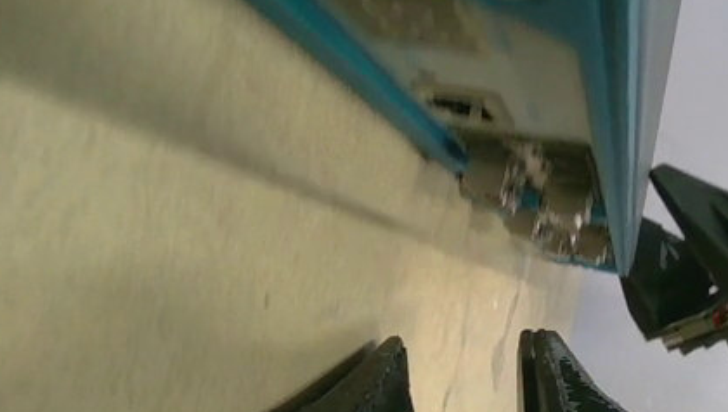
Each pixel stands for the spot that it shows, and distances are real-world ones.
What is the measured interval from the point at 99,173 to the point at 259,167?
27 mm

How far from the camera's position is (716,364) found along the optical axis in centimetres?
58.5

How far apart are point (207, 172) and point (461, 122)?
2.08 inches

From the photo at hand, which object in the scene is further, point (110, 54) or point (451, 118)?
point (451, 118)

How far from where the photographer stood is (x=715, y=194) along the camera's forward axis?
1.211 ft

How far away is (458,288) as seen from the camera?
0.682 feet

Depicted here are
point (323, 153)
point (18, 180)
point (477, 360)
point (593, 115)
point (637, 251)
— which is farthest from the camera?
point (637, 251)

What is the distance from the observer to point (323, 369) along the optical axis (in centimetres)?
12.9

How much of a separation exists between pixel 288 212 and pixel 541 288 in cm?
29.2

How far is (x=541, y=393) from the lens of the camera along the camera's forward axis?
0.355 feet

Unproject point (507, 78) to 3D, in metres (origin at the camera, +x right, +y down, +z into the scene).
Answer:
(0.018, -0.016, 0.092)

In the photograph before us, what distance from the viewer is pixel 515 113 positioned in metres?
0.110

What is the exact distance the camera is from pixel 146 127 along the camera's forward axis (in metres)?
0.076

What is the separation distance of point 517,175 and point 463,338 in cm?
9.2

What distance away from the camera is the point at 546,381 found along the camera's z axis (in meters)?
0.112

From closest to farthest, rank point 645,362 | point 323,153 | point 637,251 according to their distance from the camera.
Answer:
point 323,153 → point 637,251 → point 645,362

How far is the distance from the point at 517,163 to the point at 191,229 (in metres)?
0.076

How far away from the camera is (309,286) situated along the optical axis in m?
0.117

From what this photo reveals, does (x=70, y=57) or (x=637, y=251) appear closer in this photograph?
(x=70, y=57)

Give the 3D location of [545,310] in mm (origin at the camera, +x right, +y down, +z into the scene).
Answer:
(101, 58, 403)

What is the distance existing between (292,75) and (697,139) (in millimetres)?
619

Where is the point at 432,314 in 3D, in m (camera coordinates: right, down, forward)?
(0.018, 0.028, 0.189)

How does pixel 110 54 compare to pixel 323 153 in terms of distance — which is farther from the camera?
pixel 323 153
